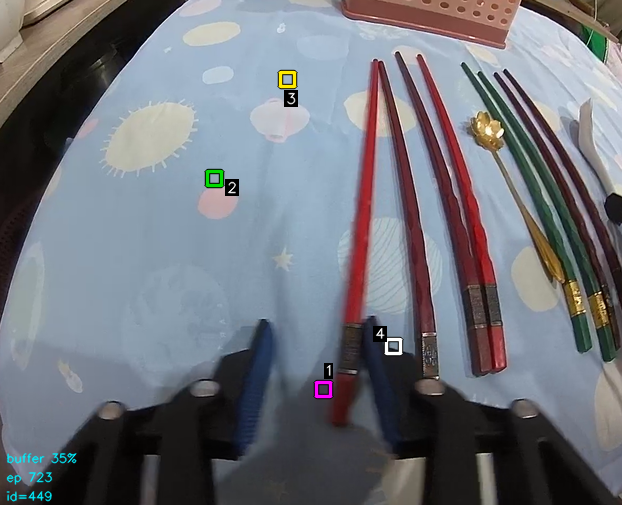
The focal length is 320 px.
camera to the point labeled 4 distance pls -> 123 mm
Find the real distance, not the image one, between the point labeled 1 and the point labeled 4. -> 33 mm
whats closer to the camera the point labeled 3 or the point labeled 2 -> the point labeled 2
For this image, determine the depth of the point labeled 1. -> 115 mm
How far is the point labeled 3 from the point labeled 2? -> 95 mm
